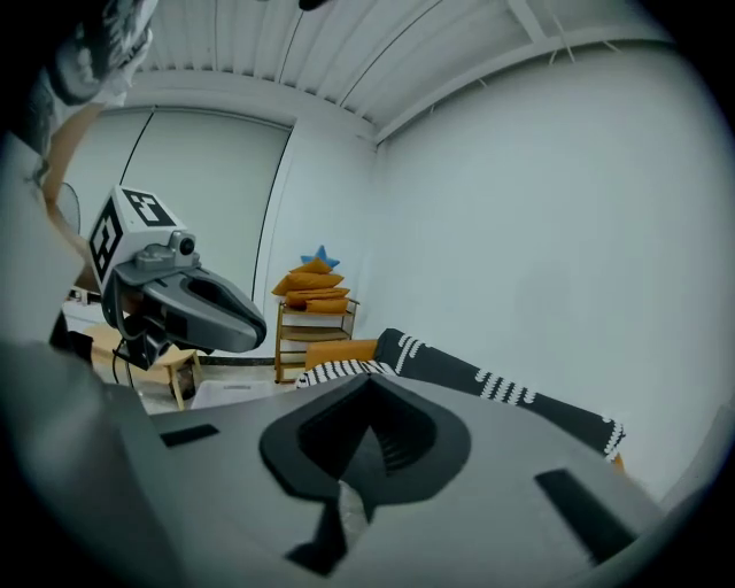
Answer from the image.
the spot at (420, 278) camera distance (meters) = 1.26
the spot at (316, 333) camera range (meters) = 1.59
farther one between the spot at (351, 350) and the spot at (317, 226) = spot at (317, 226)
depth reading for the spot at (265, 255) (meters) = 1.43
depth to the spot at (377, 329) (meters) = 1.62
